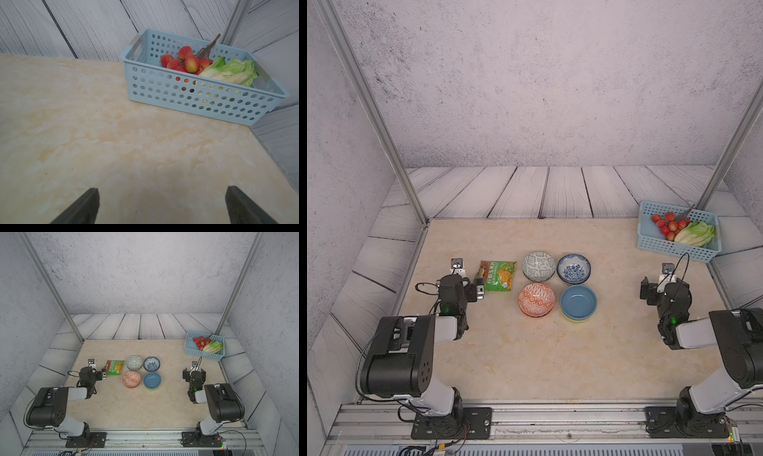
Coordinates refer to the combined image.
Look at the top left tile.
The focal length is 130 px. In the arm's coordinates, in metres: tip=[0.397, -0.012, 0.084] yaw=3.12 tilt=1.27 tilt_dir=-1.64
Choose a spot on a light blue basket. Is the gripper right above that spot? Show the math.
Light blue basket: at (197, 97)
Spot straight below the gripper: (151, 211)
Error right in the picture ≈ 0.070 m
Error up in the picture ≈ 0.154 m
Picture right, in the arm's axes = (cos(yaw), sin(yaw)) = (cos(3.12), sin(3.12)) = (-1.000, 0.022)
Picture up, in the arm's axes = (-sin(yaw), cos(yaw)) = (-0.022, -1.000)
Move = error right * picture right + error up * picture up = 0.070 * (-1.000, 0.022) + 0.154 * (-0.022, -1.000) = (-0.073, -0.152) m
Goal = tip + move = (0.397, -0.012) + (-0.073, -0.152) = (0.324, -0.164) m
Distance to move = sqrt((-0.073)^2 + (-0.152)^2) = 0.169 m
Lined up (within 0.02 m)? 0.169 >= 0.02, so no
